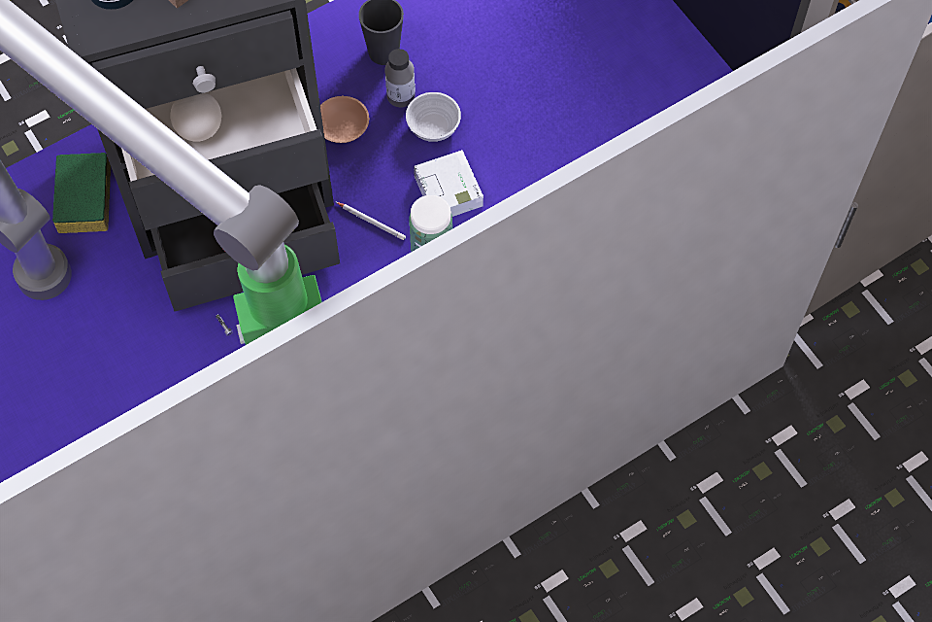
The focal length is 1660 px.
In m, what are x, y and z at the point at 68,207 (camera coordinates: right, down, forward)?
(-0.579, -0.151, 2.424)

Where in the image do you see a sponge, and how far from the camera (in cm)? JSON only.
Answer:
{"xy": [82, 192], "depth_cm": 243.5}

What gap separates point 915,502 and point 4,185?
5.439 feet

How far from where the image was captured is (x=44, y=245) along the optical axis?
7.615 ft

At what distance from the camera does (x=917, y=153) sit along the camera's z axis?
105.94 inches

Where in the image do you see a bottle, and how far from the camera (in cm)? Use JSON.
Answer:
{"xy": [400, 79], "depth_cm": 247.9}

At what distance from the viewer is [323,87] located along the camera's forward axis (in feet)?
8.40

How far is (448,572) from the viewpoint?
2857 mm

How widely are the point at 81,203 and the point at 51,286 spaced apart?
0.14m

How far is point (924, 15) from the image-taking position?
206.2 cm

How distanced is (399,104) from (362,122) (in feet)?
0.21

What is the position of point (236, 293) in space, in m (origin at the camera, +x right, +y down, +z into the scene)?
(-0.329, -0.026, 2.385)

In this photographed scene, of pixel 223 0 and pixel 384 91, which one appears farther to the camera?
pixel 384 91

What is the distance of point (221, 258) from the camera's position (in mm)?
2294

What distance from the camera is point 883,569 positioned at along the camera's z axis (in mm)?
2869

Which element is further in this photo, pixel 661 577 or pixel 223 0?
pixel 661 577

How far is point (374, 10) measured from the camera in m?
2.53

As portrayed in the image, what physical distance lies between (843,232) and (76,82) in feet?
4.64
